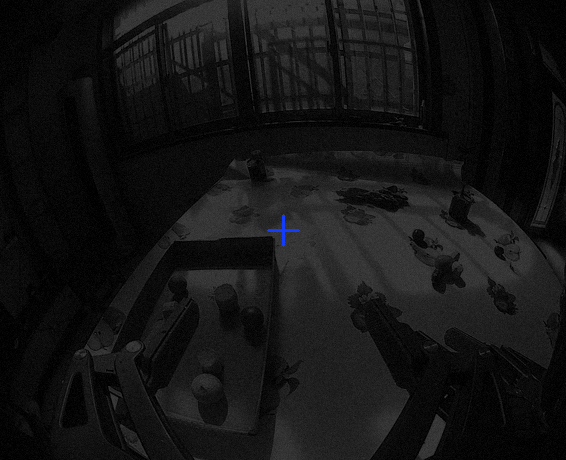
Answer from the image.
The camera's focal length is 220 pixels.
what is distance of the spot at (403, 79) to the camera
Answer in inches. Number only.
38.1
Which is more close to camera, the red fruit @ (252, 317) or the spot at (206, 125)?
red fruit @ (252, 317)
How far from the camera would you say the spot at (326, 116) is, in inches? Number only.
48.0
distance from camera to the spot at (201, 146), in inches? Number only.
51.8
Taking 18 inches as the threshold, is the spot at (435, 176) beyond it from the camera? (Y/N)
Y
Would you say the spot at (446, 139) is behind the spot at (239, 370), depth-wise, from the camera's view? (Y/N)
Y
